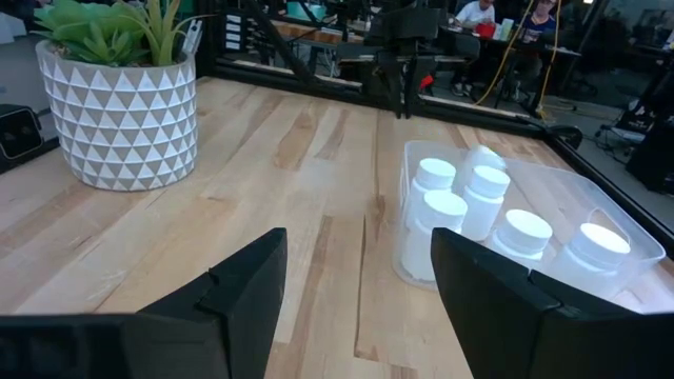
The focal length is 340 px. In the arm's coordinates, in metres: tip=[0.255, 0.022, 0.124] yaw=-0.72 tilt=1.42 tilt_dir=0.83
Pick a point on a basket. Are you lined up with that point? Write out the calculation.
Basket: pixel (617, 258)
Going straight down, the gripper lands: below the image
Offset right in the image ≈ 0.211 m
Offset up in the image ≈ 0.109 m
Image right, in the arm's axes = (cos(yaw), sin(yaw)) = (cos(-0.72), sin(-0.72)) = (0.752, -0.659)
Image up, in the arm's axes = (-sin(yaw), cos(yaw)) = (0.659, 0.752)
Move = offset right × image right + offset up × image up = 0.211 × (0.752, -0.659) + 0.109 × (0.659, 0.752) = (0.231, -0.057) m
Goal = tip + move = (0.255, 0.022) + (0.231, -0.057) = (0.486, -0.035) m
Distance to move = √(0.231² + (-0.057)²) = 0.238 m
Lined up (within 0.02 m)? 0.238 ≥ 0.02, so no
